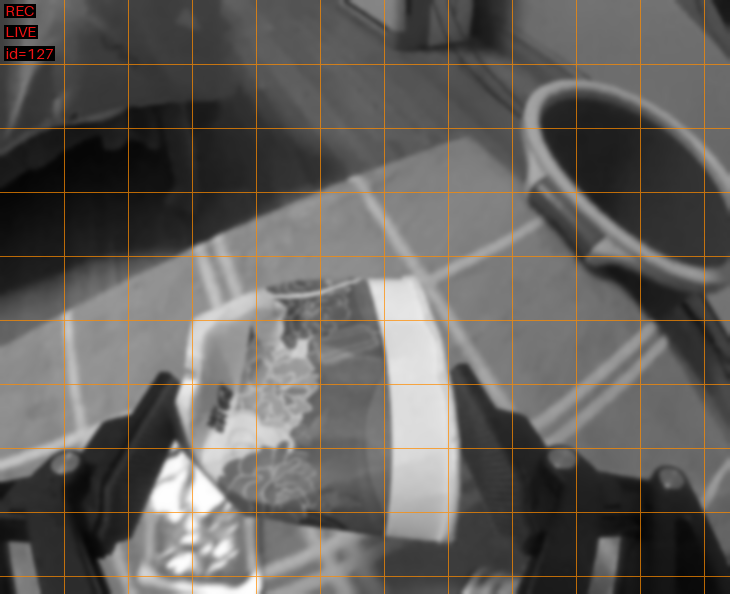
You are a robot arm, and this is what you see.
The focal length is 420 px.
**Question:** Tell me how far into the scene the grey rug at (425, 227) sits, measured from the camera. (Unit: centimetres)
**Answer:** Maybe 30.1 cm.

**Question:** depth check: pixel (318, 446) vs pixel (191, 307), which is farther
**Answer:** I think pixel (191, 307).

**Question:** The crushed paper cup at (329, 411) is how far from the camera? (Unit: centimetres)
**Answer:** The crushed paper cup at (329, 411) sits about 11.3 cm away.

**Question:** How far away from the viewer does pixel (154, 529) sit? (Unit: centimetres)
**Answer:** 18.8 cm.

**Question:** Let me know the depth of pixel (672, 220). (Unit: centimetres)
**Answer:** Somewhere near 39.8 cm.

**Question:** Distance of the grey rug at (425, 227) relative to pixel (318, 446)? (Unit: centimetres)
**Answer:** Looks like 22.3 cm.

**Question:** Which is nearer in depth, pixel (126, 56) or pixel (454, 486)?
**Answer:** The closer one is pixel (454, 486).

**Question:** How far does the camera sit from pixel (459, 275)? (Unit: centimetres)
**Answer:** Close to 28.2 cm.

